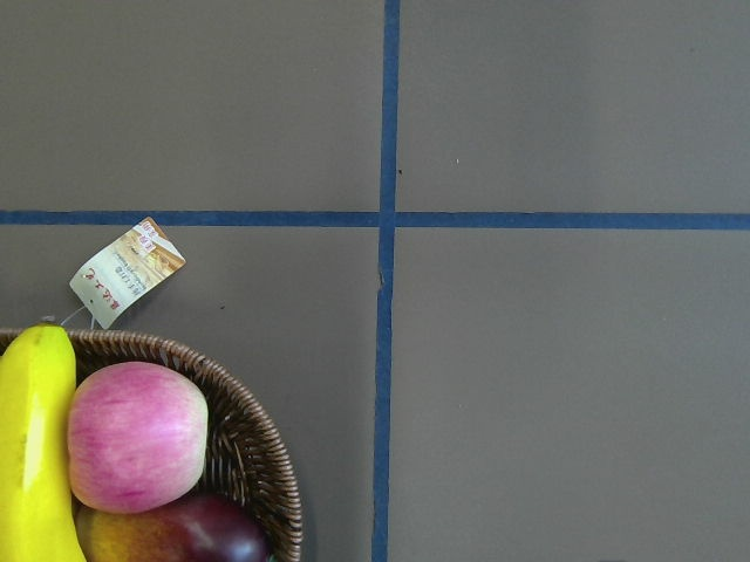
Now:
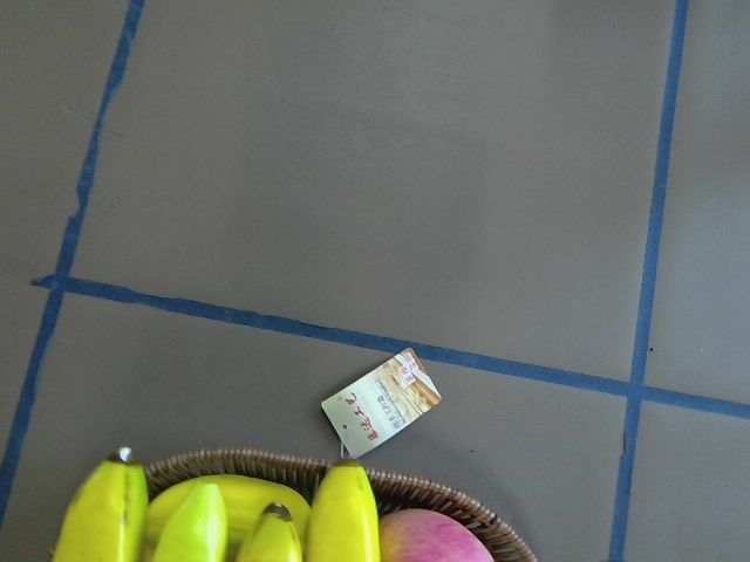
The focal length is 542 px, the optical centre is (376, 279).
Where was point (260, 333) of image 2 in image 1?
[11, 228]
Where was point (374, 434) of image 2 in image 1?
[115, 304]
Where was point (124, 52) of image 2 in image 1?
out of view
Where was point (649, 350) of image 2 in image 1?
[398, 174]
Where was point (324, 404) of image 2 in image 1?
[71, 283]
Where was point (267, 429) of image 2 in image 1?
[31, 315]
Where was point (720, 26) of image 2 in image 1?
out of view
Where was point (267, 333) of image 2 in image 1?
[17, 227]
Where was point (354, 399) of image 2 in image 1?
[93, 274]
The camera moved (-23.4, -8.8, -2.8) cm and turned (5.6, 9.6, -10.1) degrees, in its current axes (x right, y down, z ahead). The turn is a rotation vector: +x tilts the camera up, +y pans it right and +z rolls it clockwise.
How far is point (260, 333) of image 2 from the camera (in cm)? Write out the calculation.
Match in image 1: (11, 228)
Lens distortion: small
Corrected for the turn = (11, 228) rotated by (-5.6, -9.6, 10.1) degrees = (-121, 198)
Disparity in x = -121 - 260 = -381 px
Pixels from centre = -121 - 376 = -497 px
Depth = (focal length * move right - pixels from centre * move ahead) / disparity = (542 * (-23.4) - (-497) * (-2.8)) / (-381) = (-12682.8 - 1391.6) / (-381) = -14074.4 / (-381) = 36.9 cm
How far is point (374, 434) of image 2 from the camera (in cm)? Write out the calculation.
Match in image 1: (115, 304)
Lens distortion: small
Corrected for the turn = (115, 304) rotated by (-5.6, -9.6, 10.1) degrees = (-15, 303)
Disparity in x = -15 - 374 = -389 px
Pixels from centre = -15 - 376 = -391 px
Depth = (focal length * move right - pixels from centre * move ahead) / disparity = (542 * (-23.4) - (-391) * (-2.8)) / (-389) = (-12682.8 - 1094.8) / (-389) = -13777.6 / (-389) = 35.4 cm
